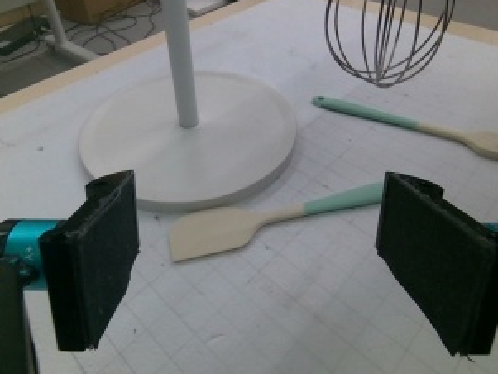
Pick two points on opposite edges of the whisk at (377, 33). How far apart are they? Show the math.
Actual span ~ 16.6 cm
Edge pixels: (326, 33), (444, 33)
Span in pixels = 444 - 326 = 118 px
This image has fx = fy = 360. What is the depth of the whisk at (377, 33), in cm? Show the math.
Distance from the camera = focal length * actual span / span in pixels = 360 * 16.6 / 118 = 50.6 cm
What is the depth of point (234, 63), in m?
0.456
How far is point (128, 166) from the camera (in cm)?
30.9
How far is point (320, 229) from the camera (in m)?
0.267
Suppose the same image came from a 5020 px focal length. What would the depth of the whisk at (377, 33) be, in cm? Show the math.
Distance from the camera = focal length * actual span / span in pixels = 5020 * 16.6 / 118 = 706.2 cm
